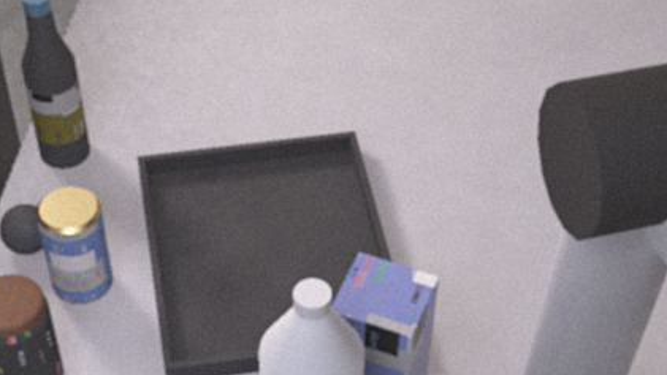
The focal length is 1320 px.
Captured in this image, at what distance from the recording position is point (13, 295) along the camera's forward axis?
4.152 ft

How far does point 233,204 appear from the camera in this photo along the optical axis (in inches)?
60.04

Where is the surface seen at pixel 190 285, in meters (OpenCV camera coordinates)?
(-0.156, 0.107, 1.441)

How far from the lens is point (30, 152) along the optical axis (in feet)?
5.19

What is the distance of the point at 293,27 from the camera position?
175.0 centimetres

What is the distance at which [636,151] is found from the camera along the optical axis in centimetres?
81.8

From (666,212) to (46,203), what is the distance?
2.368ft

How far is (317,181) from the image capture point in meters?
1.55

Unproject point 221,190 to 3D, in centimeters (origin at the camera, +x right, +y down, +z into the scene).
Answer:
(-13.1, 0.4, 154.0)

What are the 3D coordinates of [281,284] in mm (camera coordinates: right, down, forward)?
(-57, 106, 1445)

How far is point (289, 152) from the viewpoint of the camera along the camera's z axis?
157.3 cm

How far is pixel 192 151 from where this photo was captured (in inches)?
61.02

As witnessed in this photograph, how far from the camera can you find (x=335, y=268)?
1.46 m
